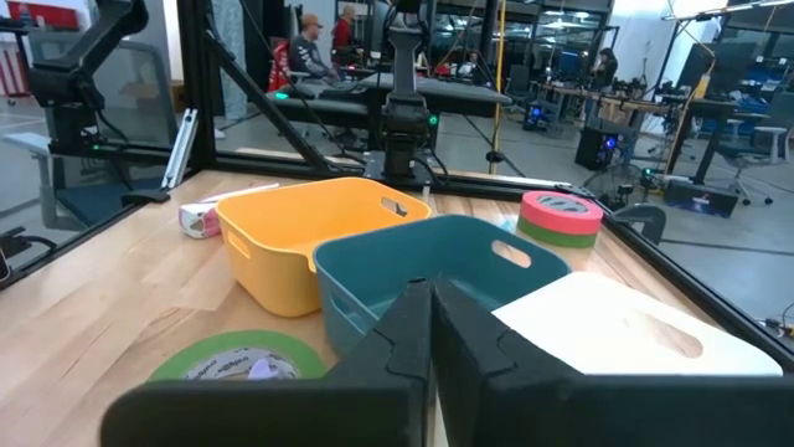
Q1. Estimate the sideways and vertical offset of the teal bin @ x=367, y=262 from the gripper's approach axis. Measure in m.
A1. Left: 0.035m and down: 0.110m

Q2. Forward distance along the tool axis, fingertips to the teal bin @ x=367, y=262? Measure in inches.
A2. 9.7in

